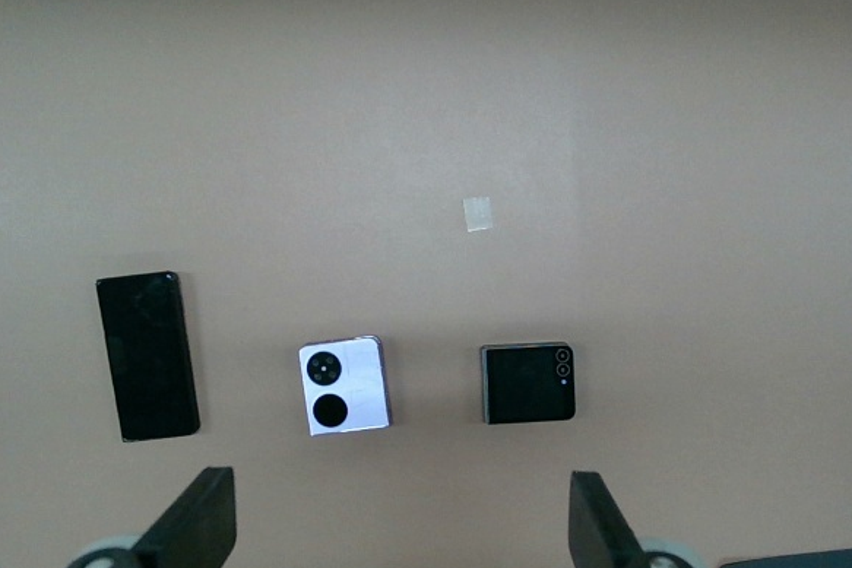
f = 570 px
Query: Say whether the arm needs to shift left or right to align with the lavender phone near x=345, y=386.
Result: Left
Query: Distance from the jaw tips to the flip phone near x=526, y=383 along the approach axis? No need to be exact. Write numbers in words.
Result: Thirty-five centimetres
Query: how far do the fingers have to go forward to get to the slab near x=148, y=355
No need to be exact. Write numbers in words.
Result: Thirty-six centimetres
